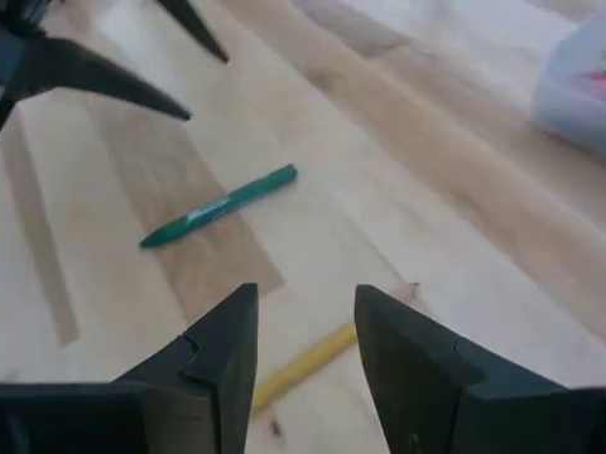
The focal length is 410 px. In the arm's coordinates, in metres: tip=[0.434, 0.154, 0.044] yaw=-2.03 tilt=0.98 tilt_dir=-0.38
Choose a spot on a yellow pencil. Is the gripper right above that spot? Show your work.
Yellow pencil: pixel (302, 366)
Going straight down, the gripper lands at: (314, 368)
Gap right in the image ~ -0.004 m
Gap up in the image ~ 0.001 m
Image right, in the arm's axes = (cos(yaw), sin(yaw)) = (cos(-2.03), sin(-2.03)) = (-0.443, -0.896)
Image up, in the arm's axes = (-sin(yaw), cos(yaw)) = (0.896, -0.443)
Move = gap right * image right + gap up * image up = -0.004 * (-0.443, -0.896) + 0.001 * (0.896, -0.443) = (0.003, 0.003) m
Goal = tip + move = (0.434, 0.154) + (0.003, 0.003) = (0.437, 0.157) m
Distance to move = sqrt(0.003**2 + 0.003**2) = 0.004 m
Lined up (within 0.02 m)? 0.004 < 0.02, so yes
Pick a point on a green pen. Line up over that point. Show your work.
Green pen: pixel (220, 206)
Going straight down, the gripper lands at: (314, 368)
Gap right in the image ~ -0.042 m
Gap up in the image ~ 0.083 m
Image right, in the arm's axes = (cos(yaw), sin(yaw)) = (cos(-2.03), sin(-2.03)) = (-0.443, -0.896)
Image up, in the arm's axes = (-sin(yaw), cos(yaw)) = (0.896, -0.443)
Move = gap right * image right + gap up * image up = -0.042 * (-0.443, -0.896) + 0.083 * (0.896, -0.443) = (0.093, 0.001) m
Goal = tip + move = (0.434, 0.154) + (0.093, 0.001) = (0.527, 0.155) m
Distance to move = sqrt(0.093**2 + 0.001**2) = 0.093 m
Lined up before moving (within 0.02 m)? 0.093 >= 0.02, so no
